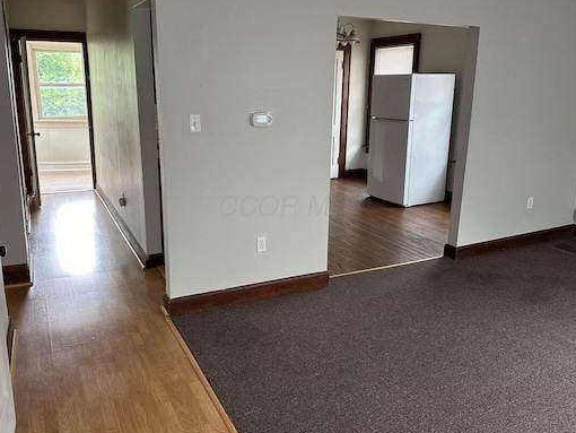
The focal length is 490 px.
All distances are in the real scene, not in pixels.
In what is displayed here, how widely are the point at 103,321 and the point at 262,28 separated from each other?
7.04 ft

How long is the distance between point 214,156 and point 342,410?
1703 mm

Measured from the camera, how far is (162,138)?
9.75ft

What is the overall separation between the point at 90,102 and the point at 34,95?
2541mm

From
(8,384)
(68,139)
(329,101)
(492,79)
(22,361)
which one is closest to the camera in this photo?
(8,384)

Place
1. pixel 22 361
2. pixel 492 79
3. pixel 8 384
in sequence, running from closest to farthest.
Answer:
pixel 8 384 → pixel 22 361 → pixel 492 79

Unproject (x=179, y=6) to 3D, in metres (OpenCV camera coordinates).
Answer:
(-0.64, -1.23, 2.84)

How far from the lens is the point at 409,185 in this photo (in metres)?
6.13

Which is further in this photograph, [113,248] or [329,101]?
[113,248]

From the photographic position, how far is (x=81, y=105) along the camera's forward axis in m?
8.72

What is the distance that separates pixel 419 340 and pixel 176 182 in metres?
1.79

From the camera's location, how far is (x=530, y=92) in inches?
169

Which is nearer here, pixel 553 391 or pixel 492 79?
pixel 553 391

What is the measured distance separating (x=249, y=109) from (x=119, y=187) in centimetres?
256

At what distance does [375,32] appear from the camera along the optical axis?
24.3 ft

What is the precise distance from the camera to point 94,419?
7.48ft

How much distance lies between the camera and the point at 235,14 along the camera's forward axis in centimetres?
300

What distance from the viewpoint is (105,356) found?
2.80 m

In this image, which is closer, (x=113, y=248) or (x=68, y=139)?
(x=113, y=248)

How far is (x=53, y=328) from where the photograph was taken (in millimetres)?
3099

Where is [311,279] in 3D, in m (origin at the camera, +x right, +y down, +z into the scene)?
(0.17, 0.48, 3.72)

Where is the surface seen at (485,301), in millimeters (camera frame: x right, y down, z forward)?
(1435, 616, 3572)

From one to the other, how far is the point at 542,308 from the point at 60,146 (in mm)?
8030
